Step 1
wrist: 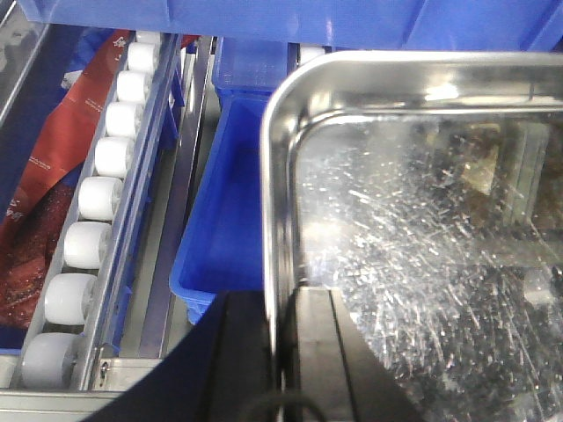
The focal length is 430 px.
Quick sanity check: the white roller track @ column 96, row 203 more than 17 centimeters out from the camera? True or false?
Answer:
True
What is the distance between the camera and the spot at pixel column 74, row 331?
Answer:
About 24.8 centimeters from the camera.
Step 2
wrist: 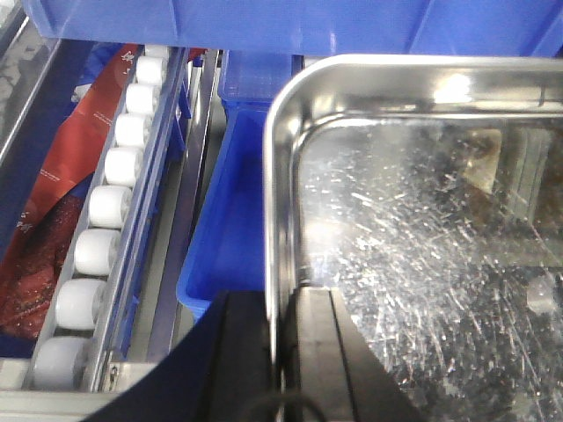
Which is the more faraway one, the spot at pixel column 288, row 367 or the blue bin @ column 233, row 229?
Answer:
My answer is the blue bin @ column 233, row 229.
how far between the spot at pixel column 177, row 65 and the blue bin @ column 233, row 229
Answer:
My estimate is 39.9 centimeters.
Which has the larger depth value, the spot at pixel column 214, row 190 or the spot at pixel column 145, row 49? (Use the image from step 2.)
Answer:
I'd go with the spot at pixel column 214, row 190.
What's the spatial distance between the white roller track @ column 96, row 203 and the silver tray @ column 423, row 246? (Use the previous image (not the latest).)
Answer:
Approximately 22.0 centimeters.
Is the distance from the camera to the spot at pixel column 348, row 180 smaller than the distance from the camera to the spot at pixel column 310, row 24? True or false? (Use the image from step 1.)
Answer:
True
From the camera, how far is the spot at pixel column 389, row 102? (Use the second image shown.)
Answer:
Looks like 17.7 centimeters.
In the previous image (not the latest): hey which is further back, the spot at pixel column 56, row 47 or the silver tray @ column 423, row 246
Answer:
The spot at pixel column 56, row 47 is the farther one.
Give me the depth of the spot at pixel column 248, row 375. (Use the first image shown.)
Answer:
That's 8.2 centimeters.
